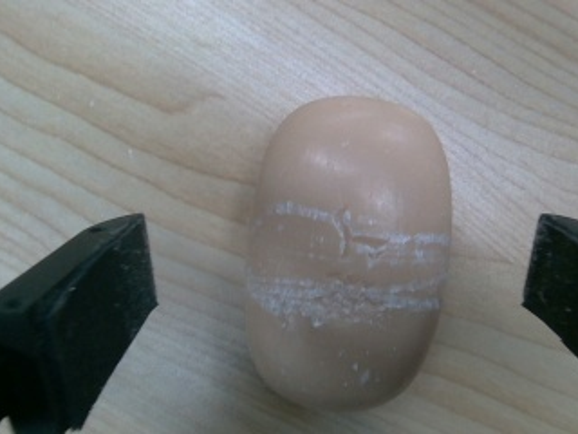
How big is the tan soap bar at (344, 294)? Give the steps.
Actual span: about 8.8 cm
Edge pixels: (334, 409), (362, 98)
Apparent span = sqrt((362 - 334)^2 + (409 - 98)^2) = 312 px
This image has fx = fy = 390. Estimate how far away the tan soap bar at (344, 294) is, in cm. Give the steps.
Depth = focal length * actual span / apparent span = 390 * 8.8 / 312 = 11.0 cm
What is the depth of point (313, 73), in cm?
12.5
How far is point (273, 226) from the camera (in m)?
0.105
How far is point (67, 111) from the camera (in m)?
0.125
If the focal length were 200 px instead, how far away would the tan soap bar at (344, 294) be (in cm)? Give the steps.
Depth = focal length * actual span / apparent span = 200 * 8.8 / 312 = 5.6 cm
